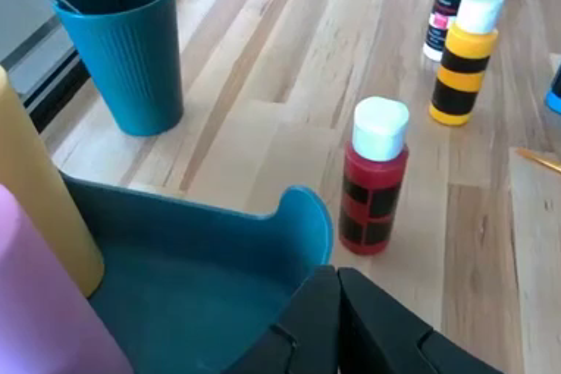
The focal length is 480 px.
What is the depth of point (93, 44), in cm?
30.6
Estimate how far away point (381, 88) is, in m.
0.412
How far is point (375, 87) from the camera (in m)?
0.413
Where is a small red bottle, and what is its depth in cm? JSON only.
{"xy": [376, 151], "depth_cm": 23.6}
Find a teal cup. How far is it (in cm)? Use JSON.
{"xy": [122, 37], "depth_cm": 30.1}
